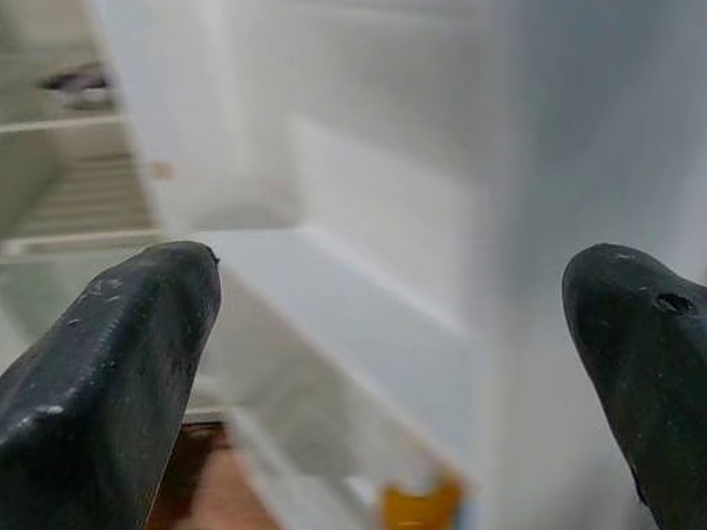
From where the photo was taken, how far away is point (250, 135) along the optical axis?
0.47 meters

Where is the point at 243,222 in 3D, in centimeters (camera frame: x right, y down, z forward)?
(-9.0, -3.5, 46.3)

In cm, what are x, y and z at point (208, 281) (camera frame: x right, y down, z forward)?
(-2.6, 0.3, 10.1)

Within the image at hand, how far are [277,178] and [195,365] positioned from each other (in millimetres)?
378

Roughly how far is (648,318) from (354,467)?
57.2 cm

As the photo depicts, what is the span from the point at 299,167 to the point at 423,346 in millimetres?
178

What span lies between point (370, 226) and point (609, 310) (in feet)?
1.00

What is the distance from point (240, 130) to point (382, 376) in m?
0.25

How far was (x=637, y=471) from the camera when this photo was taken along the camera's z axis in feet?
0.27

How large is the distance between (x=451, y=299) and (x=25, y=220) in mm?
721

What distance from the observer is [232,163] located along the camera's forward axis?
47.0 centimetres

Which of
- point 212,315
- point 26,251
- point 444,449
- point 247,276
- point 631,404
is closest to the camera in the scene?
point 631,404

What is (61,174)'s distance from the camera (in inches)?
35.61

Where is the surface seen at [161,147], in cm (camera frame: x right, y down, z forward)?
(-14.9, -9.2, 43.6)

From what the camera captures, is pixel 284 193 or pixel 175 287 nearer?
pixel 175 287

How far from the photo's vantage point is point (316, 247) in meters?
0.42

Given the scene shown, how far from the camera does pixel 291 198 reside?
1.499 ft

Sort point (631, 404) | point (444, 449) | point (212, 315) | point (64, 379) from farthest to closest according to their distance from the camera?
point (444, 449)
point (212, 315)
point (631, 404)
point (64, 379)

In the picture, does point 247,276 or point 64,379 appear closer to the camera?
point 64,379

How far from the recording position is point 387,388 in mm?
312

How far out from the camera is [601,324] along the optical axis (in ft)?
0.29

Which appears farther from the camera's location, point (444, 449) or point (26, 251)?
point (26, 251)

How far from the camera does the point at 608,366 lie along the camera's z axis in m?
0.09
